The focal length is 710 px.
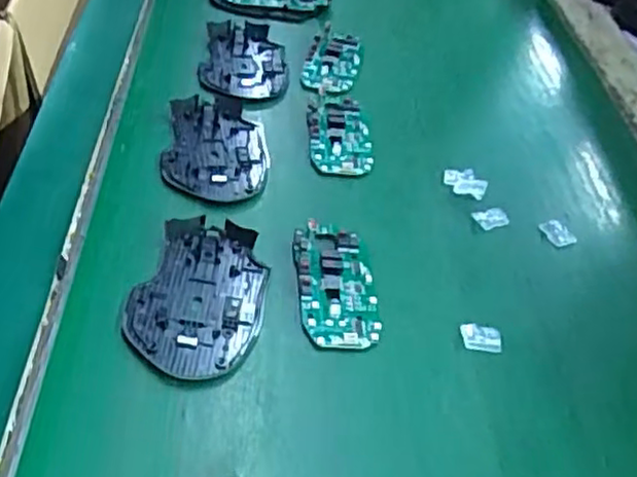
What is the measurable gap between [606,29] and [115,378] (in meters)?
0.55

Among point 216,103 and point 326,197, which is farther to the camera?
point 216,103

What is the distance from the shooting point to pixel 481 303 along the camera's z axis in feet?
1.45

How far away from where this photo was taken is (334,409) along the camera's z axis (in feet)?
1.21

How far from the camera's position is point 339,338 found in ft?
1.30

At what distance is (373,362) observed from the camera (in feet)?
1.29

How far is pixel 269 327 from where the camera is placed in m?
0.40

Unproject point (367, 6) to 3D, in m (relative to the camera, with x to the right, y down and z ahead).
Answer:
(0.060, -0.299, 0.951)

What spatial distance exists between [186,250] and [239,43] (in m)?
0.23

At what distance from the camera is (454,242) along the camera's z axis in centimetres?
47.0

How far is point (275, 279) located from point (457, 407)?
123mm

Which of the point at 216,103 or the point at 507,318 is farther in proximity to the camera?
the point at 216,103

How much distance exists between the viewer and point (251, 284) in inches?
16.42

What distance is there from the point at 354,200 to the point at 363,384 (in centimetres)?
14.5

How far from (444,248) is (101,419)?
0.23 meters

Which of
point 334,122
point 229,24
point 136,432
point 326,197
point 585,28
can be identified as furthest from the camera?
point 585,28

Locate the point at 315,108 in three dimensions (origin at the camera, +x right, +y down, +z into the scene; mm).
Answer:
(-4, -97, 541)

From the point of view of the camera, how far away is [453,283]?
1.455 feet

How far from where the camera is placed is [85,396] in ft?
1.20

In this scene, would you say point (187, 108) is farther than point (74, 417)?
Yes

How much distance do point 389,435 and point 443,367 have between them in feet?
0.19

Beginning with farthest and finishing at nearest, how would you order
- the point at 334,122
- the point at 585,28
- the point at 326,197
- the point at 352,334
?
the point at 585,28
the point at 334,122
the point at 326,197
the point at 352,334

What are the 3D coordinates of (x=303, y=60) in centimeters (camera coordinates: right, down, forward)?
(-1.4, -14.4, 58.4)
